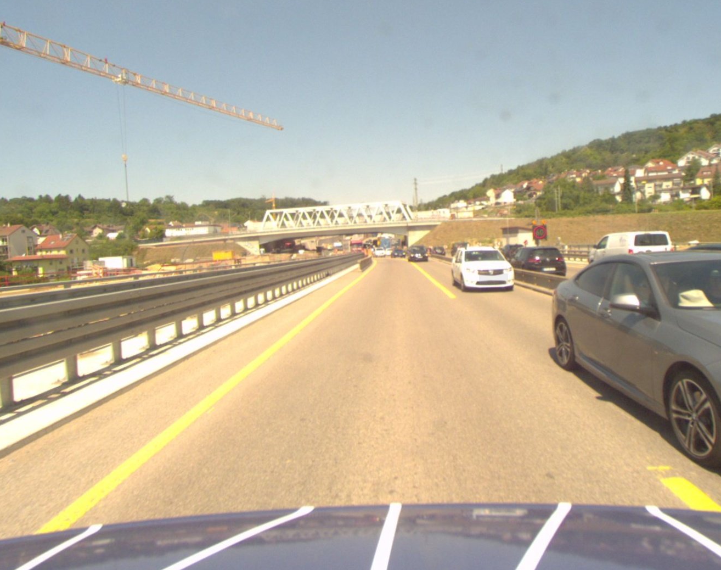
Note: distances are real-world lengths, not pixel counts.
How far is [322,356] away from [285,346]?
1.20m

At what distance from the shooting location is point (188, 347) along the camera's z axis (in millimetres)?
8987

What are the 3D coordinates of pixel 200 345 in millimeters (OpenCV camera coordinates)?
(-2782, 1048, 9208)

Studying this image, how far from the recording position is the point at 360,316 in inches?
490

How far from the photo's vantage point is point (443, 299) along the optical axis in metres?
15.5

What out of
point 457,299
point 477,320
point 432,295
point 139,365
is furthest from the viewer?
point 432,295

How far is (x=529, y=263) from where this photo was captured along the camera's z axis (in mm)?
20143

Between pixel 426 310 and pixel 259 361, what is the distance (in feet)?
19.8

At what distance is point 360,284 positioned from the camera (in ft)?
76.5

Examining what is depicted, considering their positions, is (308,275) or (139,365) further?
(308,275)

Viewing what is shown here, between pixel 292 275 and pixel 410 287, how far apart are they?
5.03m

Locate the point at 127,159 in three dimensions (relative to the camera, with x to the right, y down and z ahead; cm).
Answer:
(-3021, -1657, 6745)

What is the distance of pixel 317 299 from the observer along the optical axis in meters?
17.1

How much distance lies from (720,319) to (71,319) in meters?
6.62

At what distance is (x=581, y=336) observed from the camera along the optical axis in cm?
506

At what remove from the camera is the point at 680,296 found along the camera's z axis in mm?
5829

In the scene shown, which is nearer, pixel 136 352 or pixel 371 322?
pixel 136 352

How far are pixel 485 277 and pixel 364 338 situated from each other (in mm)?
8736

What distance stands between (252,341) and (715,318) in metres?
7.60

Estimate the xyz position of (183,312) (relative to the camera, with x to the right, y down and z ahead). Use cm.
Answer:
(-297, 46, 886)

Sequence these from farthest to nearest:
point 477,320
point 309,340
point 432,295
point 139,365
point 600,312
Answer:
point 432,295 > point 477,320 > point 309,340 > point 139,365 > point 600,312

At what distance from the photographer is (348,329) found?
34.8 ft

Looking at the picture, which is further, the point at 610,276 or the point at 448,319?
the point at 448,319
